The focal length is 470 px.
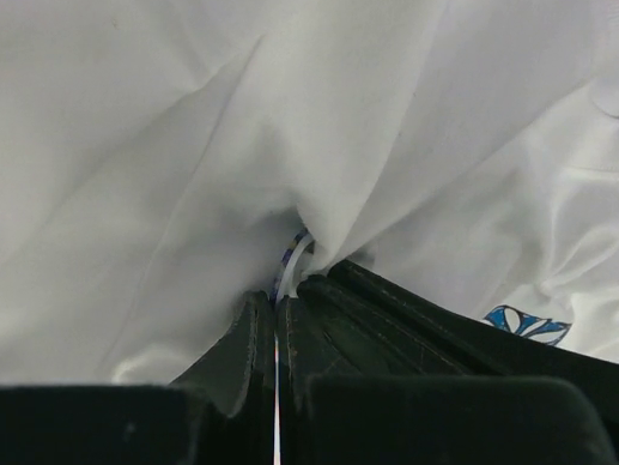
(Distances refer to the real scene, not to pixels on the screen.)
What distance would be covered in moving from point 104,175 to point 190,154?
0.074 feet

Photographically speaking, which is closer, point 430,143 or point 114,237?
point 114,237

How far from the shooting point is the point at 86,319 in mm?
136

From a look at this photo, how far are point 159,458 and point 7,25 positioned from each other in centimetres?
9.4

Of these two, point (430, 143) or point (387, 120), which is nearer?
point (387, 120)

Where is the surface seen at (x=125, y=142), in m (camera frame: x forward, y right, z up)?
(0.111, -0.044, 0.022)

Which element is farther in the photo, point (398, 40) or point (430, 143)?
point (430, 143)

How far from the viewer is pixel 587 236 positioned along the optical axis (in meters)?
0.250

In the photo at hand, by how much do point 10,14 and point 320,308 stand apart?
0.109 meters

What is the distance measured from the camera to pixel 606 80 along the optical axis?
205mm

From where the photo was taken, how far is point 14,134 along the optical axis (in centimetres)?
9.8

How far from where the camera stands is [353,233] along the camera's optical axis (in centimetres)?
16.2

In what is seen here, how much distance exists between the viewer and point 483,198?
202mm

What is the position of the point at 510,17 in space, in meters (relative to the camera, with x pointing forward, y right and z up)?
(0.152, 0.063, 0.068)

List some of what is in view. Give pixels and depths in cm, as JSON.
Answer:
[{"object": "printed emblem", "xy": [526, 322], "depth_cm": 27.8}, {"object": "brooch", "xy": [292, 263], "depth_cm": 15.4}]

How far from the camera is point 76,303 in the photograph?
0.130m

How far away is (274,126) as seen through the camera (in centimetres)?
12.8

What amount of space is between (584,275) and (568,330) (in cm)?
4.7
